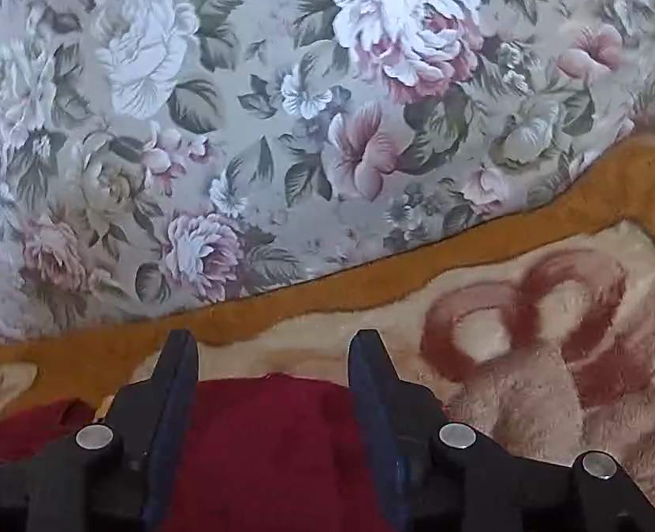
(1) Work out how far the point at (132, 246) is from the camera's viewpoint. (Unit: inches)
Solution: Roughly 15.7in
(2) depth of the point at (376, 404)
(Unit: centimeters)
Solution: Roughly 9.3cm
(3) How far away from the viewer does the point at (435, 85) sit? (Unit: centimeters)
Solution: Roughly 33.8cm
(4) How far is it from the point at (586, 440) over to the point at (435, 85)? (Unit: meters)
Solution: Roughly 0.261m
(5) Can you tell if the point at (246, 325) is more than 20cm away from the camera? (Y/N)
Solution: Y
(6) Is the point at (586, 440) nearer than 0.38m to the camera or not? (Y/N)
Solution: Y
